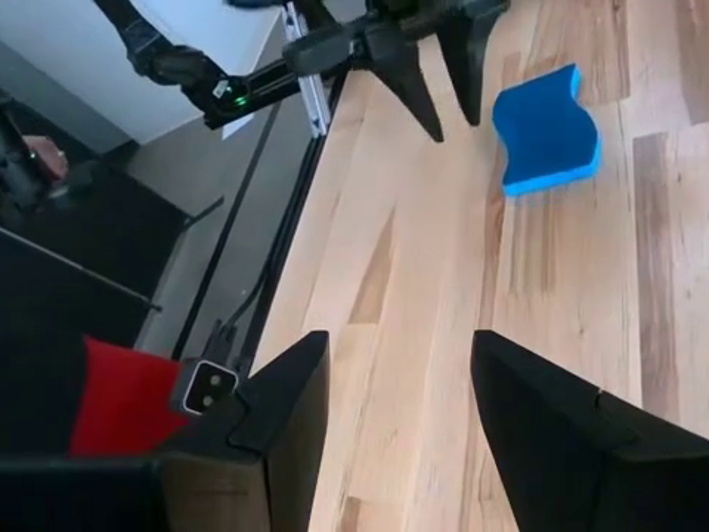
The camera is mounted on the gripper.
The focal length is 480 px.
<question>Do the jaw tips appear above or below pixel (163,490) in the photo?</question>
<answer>The jaw tips appear above pixel (163,490) in the photo.</answer>
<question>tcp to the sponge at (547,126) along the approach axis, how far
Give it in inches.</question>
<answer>I'd say 11.1 in.</answer>
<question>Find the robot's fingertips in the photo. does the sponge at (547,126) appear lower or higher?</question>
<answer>The sponge at (547,126) is higher in the photo.</answer>
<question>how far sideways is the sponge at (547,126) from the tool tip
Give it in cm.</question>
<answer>13.0 cm right or so.</answer>
